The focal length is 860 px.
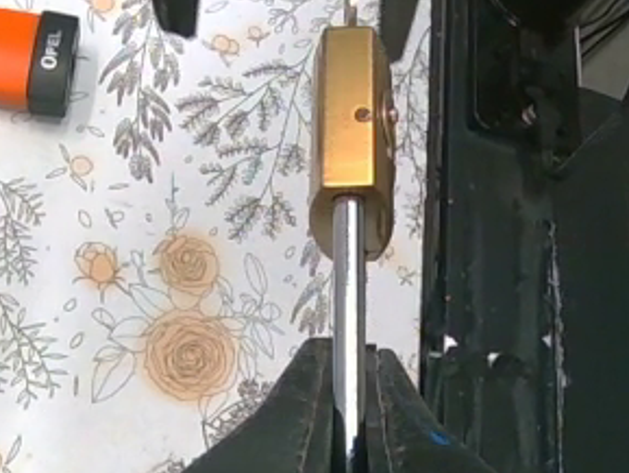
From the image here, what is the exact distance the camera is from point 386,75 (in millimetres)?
128

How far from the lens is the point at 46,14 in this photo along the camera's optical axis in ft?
1.263

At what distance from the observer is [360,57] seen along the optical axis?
0.407 feet

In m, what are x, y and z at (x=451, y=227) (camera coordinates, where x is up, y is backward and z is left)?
(0.004, -0.439, -0.071)

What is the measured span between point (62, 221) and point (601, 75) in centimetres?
33.0

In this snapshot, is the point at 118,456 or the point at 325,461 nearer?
the point at 325,461

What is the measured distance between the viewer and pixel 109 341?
0.361 meters

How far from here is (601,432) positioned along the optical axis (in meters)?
0.420

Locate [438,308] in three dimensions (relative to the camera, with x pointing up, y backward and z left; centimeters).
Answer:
(-3.6, -42.0, -6.2)

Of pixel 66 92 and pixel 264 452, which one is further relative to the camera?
pixel 66 92

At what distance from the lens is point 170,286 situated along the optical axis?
0.379 metres

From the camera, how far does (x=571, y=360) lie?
431 millimetres

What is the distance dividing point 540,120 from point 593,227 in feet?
0.219

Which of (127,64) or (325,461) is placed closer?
(325,461)

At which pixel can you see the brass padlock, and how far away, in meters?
(351, 147), 0.120 meters

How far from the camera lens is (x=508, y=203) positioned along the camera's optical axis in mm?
458

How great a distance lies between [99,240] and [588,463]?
0.839 ft

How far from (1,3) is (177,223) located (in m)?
0.132
